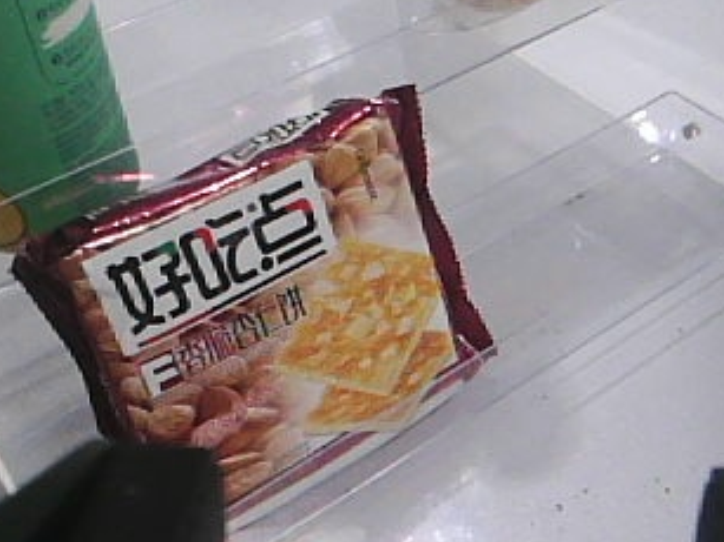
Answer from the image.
Operator: For pixel [142, 291] and pixel [62, 404], whose distance to the camera is larger?
Robot: Pixel [62, 404]
Operator: Of pixel [324, 422] and pixel [534, 78], which has the smaller depth?
Robot: Pixel [324, 422]
Operator: I want to know how far pixel [661, 503] is from the camera.
Robot: 41.5 cm
Operator: Who's farther from the camera here, pixel [689, 130] or pixel [274, 215]?
Robot: Pixel [689, 130]
Operator: Length of the straight line joining pixel [142, 291] and pixel [661, 503]?
Robot: 19.9 cm
Operator: Please estimate how far pixel [274, 215] lies from pixel [62, 404].
Robot: 15.7 cm
